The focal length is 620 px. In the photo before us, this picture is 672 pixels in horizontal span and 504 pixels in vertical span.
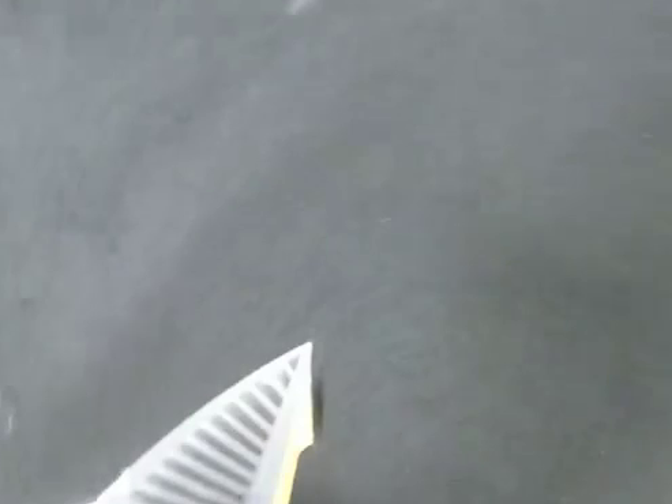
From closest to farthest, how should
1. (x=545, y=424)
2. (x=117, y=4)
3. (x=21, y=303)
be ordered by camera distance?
(x=117, y=4) → (x=21, y=303) → (x=545, y=424)

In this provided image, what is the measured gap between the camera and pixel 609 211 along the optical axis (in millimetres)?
258

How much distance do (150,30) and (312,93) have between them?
61 millimetres

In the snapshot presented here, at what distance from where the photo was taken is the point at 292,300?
257 millimetres

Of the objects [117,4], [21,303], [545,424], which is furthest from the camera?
[545,424]

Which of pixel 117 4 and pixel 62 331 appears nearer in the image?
pixel 117 4

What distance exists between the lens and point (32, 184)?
0.238m

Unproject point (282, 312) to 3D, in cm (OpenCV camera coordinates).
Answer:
(-2.2, 2.5, 25.8)

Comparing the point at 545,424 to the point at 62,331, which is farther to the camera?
the point at 545,424

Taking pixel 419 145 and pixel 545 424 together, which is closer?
pixel 419 145

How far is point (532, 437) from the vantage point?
0.282m

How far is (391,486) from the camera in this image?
0.282m

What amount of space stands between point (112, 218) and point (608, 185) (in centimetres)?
20.0

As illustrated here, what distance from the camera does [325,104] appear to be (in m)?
0.238

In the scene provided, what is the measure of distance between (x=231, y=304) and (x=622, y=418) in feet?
0.613

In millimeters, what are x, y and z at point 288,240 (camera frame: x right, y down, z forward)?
(-19, -5, 250)

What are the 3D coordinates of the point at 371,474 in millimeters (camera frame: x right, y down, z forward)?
(16, 102, 280)

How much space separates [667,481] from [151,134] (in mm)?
282

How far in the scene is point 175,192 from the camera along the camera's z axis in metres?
0.242

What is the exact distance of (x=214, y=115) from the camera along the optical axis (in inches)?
9.29

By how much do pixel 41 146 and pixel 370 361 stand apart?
15.4cm

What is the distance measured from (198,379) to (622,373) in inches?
7.43

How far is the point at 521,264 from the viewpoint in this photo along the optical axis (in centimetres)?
26.1
